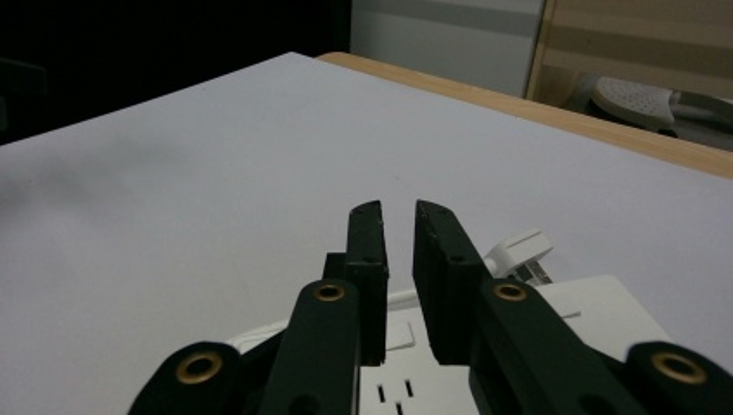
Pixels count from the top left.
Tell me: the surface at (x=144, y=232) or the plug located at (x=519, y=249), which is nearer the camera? The plug located at (x=519, y=249).
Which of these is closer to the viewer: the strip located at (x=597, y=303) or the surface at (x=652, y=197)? The strip located at (x=597, y=303).
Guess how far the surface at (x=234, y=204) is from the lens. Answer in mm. 318 millimeters.
